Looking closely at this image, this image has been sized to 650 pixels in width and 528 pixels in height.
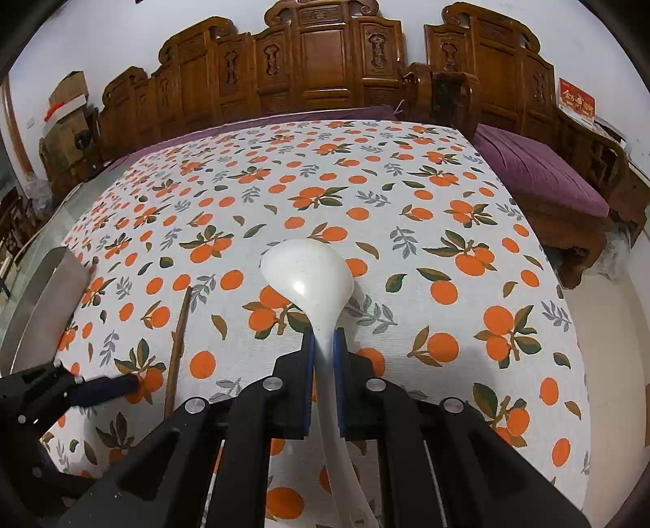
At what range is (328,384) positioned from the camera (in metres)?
0.108

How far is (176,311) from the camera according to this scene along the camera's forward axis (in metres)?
0.180

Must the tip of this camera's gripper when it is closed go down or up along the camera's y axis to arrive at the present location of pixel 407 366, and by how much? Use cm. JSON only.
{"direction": "down", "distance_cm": 1.9}

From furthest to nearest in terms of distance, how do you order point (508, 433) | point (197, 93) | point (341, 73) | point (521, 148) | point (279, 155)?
point (197, 93)
point (341, 73)
point (521, 148)
point (279, 155)
point (508, 433)

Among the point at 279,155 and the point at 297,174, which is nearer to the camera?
the point at 297,174

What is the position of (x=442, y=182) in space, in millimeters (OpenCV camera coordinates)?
(145, -112, 267)

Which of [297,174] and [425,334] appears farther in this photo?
[297,174]

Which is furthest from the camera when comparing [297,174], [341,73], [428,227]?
[341,73]

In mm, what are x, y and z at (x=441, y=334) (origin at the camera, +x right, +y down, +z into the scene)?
(77, 40, 148)

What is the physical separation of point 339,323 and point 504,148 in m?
0.781

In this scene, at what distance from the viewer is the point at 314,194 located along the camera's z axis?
26.4 cm

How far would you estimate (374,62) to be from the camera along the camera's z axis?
773 mm

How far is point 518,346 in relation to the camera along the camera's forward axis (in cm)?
13.1

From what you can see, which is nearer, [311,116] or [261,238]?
[261,238]

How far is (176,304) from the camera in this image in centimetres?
18.5

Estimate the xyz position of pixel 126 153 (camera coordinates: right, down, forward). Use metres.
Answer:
(-1.407, -0.861, 1.216)

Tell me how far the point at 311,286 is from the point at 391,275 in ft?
0.263

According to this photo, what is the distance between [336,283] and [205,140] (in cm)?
57.7

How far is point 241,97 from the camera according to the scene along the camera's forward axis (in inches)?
37.82

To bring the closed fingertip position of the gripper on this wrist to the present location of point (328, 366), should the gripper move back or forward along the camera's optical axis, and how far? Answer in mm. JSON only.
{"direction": "back", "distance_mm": 18}

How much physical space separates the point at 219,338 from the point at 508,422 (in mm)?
202

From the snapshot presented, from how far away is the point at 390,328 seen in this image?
0.156 meters

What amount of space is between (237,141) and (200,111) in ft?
3.180

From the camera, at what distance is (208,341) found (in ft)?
0.527

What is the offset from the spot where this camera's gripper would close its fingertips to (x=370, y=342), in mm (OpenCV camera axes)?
(29, 6, 22)

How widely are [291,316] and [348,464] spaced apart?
0.343 ft

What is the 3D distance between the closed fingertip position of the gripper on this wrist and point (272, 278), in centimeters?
4.9
